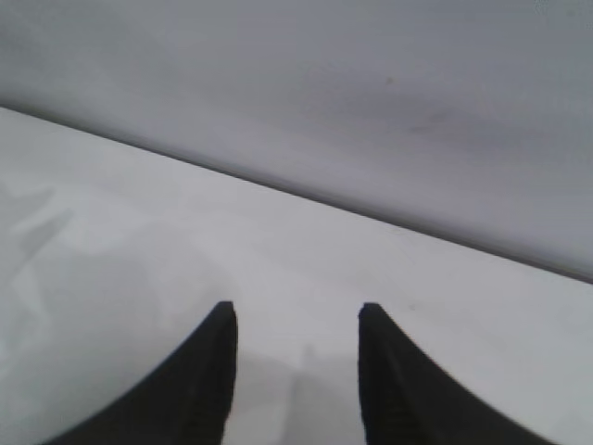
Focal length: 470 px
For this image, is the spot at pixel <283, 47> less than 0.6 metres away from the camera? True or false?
true

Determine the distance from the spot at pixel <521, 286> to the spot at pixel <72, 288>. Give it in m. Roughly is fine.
It comes to 0.31 metres.

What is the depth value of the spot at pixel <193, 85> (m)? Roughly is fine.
Roughly 0.37 metres.

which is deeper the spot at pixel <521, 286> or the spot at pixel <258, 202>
The spot at pixel <258, 202> is further away.

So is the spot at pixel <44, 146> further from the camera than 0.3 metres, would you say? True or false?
true

